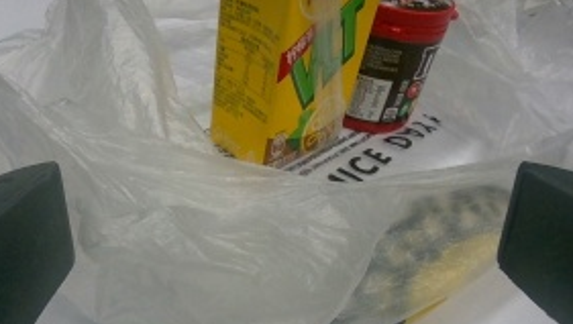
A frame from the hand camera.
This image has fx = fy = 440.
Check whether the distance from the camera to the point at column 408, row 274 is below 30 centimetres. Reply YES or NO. YES
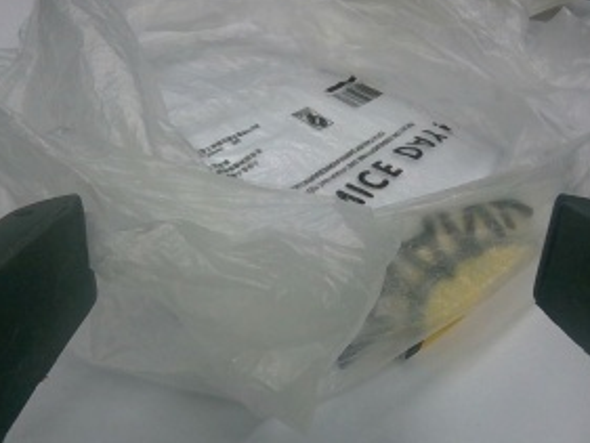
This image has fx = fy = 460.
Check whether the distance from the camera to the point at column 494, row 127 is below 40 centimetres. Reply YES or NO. YES
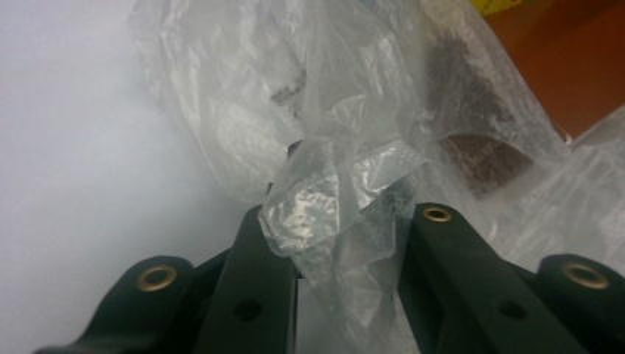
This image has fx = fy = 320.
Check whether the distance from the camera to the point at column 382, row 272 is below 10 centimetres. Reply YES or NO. YES
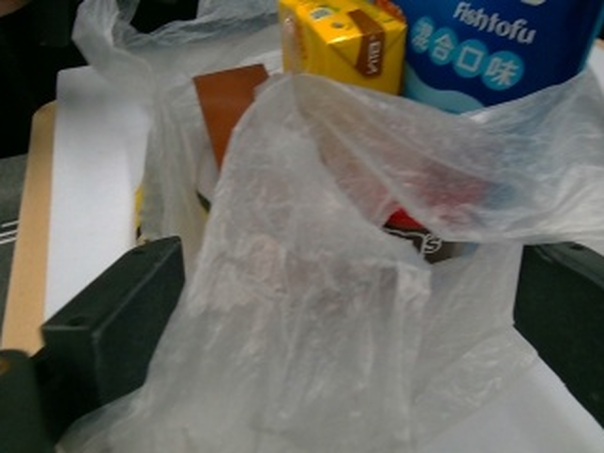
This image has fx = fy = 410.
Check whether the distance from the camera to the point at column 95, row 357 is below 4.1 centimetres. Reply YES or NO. NO
